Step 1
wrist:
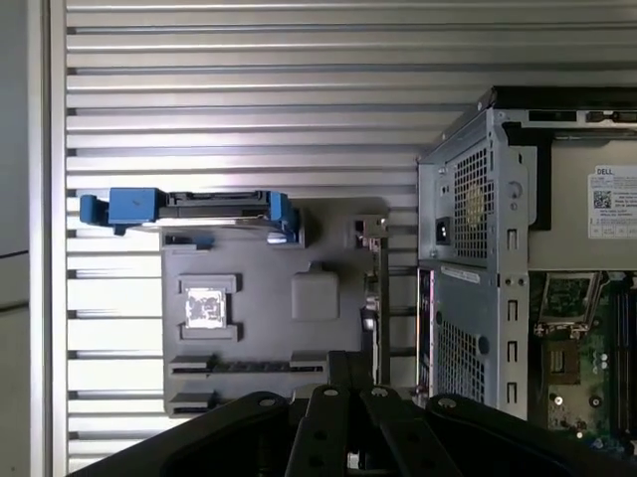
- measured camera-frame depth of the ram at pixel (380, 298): 30 centimetres.
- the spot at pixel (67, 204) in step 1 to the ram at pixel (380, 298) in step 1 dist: 31 centimetres.
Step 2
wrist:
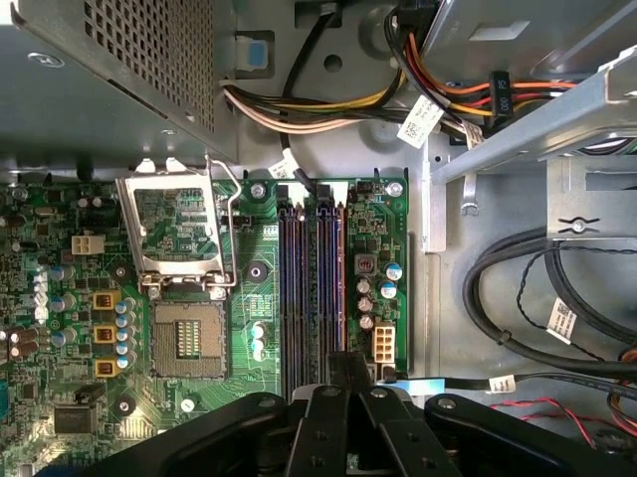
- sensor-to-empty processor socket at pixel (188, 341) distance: 21 centimetres.
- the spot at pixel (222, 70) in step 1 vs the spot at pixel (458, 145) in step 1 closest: The spot at pixel (458, 145) in step 1.
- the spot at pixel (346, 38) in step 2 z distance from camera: 22 centimetres.
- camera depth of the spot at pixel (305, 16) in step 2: 22 centimetres.
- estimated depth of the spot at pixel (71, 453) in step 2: 22 centimetres.
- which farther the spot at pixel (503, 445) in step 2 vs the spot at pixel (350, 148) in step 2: The spot at pixel (350, 148) in step 2.
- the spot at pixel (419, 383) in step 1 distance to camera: 37 centimetres.
